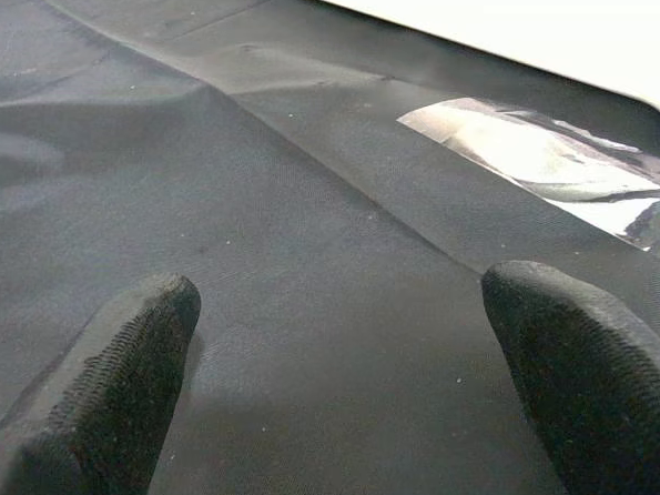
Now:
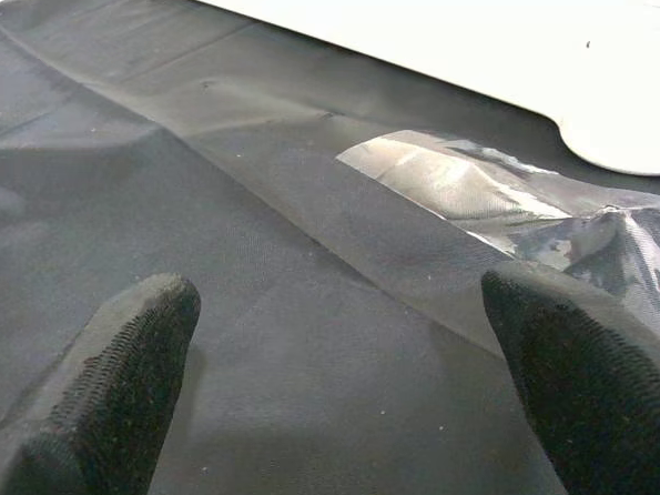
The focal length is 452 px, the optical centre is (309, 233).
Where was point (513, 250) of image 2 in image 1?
[593, 217]
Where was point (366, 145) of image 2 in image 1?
[429, 110]
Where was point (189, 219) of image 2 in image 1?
[235, 177]
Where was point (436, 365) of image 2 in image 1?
hidden
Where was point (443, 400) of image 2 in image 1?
hidden
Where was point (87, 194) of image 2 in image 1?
[127, 151]
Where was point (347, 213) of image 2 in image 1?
[408, 175]
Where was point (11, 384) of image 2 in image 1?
[48, 335]
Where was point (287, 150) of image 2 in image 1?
[339, 112]
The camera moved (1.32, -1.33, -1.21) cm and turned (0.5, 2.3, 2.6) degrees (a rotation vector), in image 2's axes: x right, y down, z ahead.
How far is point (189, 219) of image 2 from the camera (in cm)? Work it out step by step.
Same point in image 1: (235, 177)
Lens distortion: small
With the camera's turn undone = (235, 177) rotated by (-0.5, -2.3, -2.6) degrees = (214, 184)
Shift in y = 184 − 219 = -35 px
Pixels from centre = 184 − 233 = -49 px
Depth = (focal length × move down − pixels from centre × move ahead) / shift = (452 × (-1.33) − (-49) × (-1.21)) / (-35) = (-601.16 − 59.29) / (-35) = -660.45 / (-35) = 18.9 cm
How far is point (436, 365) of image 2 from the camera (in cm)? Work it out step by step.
Same point in image 1: hidden, so can't triangulate
Depth by eye ≈ 12.6 cm
